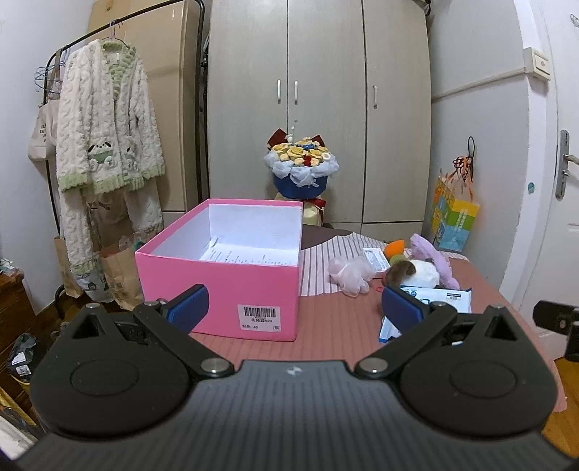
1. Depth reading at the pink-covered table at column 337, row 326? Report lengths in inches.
13.7
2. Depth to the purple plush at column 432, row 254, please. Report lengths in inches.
15.0
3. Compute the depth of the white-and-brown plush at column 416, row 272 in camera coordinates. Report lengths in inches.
13.4
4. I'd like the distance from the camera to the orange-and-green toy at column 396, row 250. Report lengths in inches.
20.2
